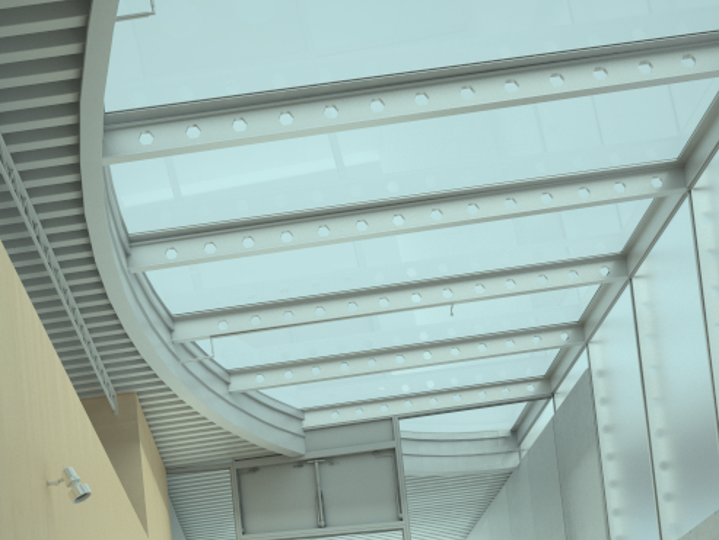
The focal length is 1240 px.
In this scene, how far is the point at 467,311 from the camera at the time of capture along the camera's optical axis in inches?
519

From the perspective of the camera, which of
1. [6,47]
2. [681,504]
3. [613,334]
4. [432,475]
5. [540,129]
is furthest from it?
[432,475]

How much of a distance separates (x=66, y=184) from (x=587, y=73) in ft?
11.4

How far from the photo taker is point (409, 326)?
13.3 metres

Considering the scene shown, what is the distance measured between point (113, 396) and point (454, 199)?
148 inches

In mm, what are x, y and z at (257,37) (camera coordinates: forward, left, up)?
(8343, 605, 1274)

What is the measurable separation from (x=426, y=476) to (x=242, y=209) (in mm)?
5749

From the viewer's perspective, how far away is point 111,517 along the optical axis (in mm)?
8921

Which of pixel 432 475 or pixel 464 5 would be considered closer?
pixel 464 5

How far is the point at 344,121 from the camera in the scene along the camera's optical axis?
8956mm

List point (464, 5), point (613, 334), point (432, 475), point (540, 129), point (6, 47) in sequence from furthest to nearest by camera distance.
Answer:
1. point (432, 475)
2. point (613, 334)
3. point (540, 129)
4. point (464, 5)
5. point (6, 47)

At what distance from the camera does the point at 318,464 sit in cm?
1511

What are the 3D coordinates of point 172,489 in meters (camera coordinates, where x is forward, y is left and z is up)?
(14.84, 2.22, -2.45)

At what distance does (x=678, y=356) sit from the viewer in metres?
11.0

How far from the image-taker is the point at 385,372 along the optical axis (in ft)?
47.7

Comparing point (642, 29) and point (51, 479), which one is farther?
point (642, 29)

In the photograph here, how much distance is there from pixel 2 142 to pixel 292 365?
6251mm

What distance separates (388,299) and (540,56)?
359 cm

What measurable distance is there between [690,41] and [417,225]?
95.4 inches

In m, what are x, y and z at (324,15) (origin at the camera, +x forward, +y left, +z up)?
(8.28, 0.21, 1.38)

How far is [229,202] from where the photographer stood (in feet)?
33.4

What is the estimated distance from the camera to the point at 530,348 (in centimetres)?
1395

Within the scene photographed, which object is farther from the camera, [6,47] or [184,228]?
[184,228]
